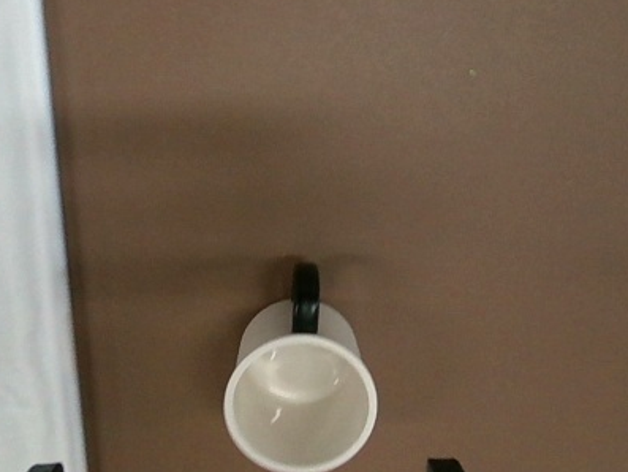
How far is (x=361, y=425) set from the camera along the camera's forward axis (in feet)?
1.26

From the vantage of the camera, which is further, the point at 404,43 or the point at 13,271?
the point at 13,271

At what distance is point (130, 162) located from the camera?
0.42m

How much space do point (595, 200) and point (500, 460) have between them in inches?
8.27

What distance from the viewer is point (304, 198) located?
16.92 inches

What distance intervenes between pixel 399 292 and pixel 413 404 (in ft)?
0.30

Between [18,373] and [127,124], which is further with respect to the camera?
[18,373]

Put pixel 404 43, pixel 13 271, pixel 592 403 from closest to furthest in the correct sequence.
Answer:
pixel 404 43, pixel 13 271, pixel 592 403

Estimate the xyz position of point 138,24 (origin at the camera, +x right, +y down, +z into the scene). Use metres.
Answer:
(-0.116, -0.139, 0.400)

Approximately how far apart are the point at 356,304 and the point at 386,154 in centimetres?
11.0

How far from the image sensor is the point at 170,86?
0.41 metres

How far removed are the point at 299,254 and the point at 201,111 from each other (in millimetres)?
120

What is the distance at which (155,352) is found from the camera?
1.486ft

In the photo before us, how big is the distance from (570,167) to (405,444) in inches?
9.36

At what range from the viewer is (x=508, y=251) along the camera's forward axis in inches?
17.35

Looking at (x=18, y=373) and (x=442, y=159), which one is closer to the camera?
(x=442, y=159)

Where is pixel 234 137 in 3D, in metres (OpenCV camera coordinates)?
(-0.054, -0.068, 0.419)

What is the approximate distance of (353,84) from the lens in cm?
41.2

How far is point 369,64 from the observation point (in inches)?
16.11

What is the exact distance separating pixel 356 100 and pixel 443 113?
5.9 cm

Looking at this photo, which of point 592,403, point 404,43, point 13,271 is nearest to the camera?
point 404,43

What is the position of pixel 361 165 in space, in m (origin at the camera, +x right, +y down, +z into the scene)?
(0.032, -0.048, 0.425)

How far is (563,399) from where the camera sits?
0.47 metres
